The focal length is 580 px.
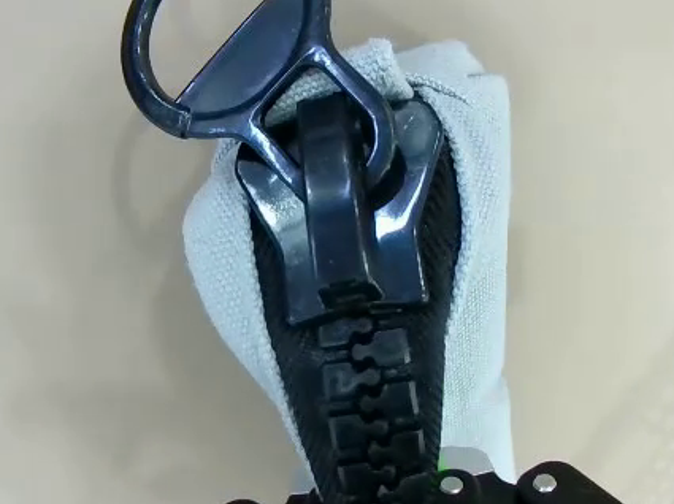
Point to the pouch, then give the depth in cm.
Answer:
[470,268], 10.5 cm

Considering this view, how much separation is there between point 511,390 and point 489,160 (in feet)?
0.43

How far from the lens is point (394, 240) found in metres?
0.09

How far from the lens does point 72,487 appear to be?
0.709 feet

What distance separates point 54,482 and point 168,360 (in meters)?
0.09

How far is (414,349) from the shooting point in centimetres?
8.6

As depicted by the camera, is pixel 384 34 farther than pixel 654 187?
No

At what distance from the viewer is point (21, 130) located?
0.506ft

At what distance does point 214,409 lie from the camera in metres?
0.20

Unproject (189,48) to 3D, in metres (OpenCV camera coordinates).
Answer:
(-0.041, -0.057, 0.150)

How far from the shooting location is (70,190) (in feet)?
0.54

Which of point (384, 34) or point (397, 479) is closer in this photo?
point (397, 479)

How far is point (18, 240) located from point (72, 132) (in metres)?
0.04

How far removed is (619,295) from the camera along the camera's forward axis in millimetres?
195

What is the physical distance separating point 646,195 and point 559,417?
0.10 metres

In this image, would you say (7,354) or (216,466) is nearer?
(7,354)

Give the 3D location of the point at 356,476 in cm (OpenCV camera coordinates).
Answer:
(0.3, 3.5, 8.6)

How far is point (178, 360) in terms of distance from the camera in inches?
7.55
